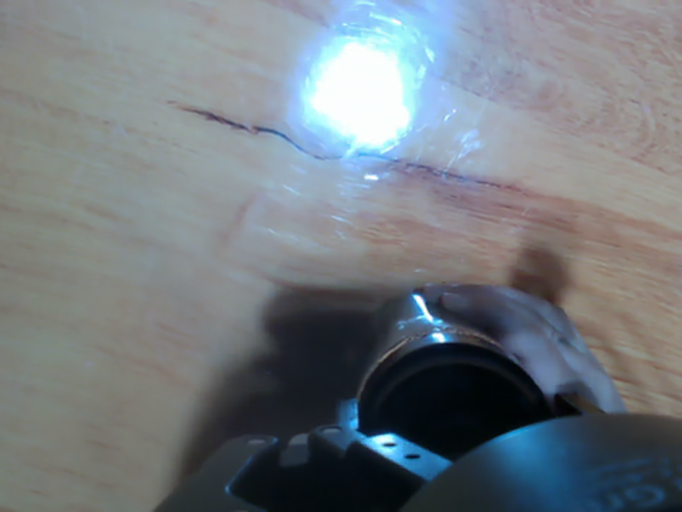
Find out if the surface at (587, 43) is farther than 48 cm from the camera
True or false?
false
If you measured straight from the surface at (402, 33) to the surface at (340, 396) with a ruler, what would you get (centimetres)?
17.6 cm
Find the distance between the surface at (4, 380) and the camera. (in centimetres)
31.5 cm
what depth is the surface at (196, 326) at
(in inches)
12.3 in
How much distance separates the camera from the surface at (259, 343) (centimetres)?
31.4 cm
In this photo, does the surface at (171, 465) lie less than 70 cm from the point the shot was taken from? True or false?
true
